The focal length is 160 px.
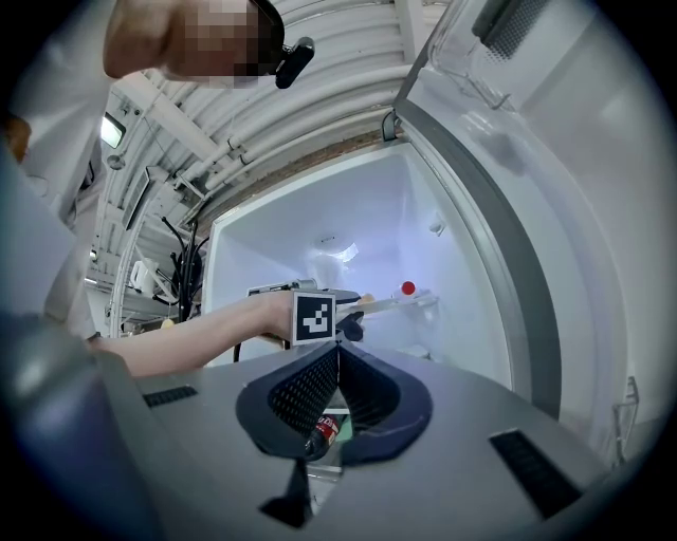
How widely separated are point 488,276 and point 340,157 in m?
0.28

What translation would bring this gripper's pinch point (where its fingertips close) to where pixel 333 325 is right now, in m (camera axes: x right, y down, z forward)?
(0.001, 0.011, 0.060)

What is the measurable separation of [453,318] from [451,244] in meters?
0.12

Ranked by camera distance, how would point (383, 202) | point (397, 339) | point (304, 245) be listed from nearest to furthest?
point (383, 202)
point (304, 245)
point (397, 339)

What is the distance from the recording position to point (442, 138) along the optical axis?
11.7 cm

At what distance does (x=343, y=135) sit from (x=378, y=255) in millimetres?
1087

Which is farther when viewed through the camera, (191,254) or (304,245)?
(191,254)

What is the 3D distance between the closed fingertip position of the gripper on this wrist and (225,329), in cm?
12.2

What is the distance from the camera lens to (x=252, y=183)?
127.1cm

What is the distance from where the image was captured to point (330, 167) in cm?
25.2

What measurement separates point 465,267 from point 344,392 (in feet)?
0.59

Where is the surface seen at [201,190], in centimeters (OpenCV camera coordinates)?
(-134.2, -74.5, 118.3)

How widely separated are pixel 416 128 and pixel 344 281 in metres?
0.39

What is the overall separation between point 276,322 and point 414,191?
29.2cm

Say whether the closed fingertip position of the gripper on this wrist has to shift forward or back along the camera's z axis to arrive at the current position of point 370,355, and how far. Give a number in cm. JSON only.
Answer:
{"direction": "back", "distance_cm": 2.4}

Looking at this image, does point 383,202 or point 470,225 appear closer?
point 470,225

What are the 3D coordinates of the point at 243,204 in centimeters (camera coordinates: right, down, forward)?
(-20.6, -13.6, 30.3)

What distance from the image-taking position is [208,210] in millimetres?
1432

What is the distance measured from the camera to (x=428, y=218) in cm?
22.8

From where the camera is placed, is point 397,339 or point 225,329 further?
point 397,339

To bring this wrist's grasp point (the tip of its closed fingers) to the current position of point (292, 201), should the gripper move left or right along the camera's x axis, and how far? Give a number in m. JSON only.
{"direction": "left", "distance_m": 0.083}

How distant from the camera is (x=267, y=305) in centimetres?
16.2

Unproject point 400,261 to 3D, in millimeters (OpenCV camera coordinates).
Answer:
(223, -20, 564)

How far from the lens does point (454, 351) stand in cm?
22.8

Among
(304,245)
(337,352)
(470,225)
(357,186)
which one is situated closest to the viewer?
(337,352)

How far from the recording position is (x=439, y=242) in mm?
215

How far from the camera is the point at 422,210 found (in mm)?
243
